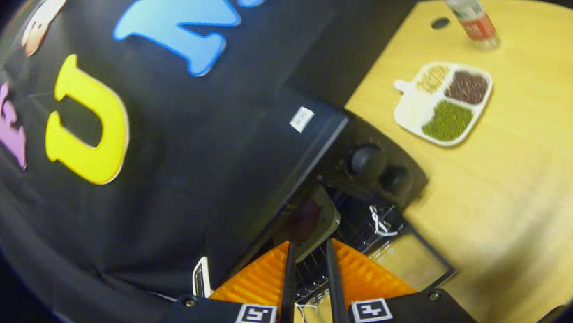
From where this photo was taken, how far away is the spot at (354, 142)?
roughly 20.5 cm

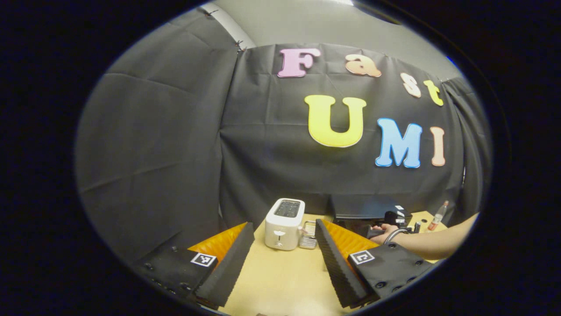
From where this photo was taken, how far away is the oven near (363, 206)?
roughly 47.3 cm

